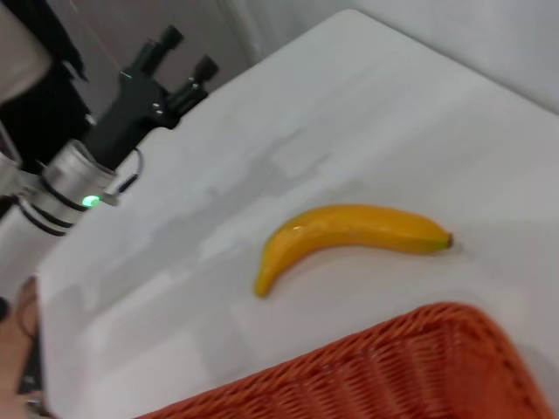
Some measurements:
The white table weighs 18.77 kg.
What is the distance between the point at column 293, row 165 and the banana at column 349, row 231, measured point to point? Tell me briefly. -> About 16.1 centimeters apart.
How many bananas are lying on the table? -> One
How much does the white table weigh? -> 18.77 kg
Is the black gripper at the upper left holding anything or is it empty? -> The gripper is empty.
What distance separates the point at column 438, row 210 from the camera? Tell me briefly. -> It's 50.7 centimeters away.
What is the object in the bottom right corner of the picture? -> It is a reddish-orange woven basket.
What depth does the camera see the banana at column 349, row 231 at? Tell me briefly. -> The depth is 49.0 centimeters.
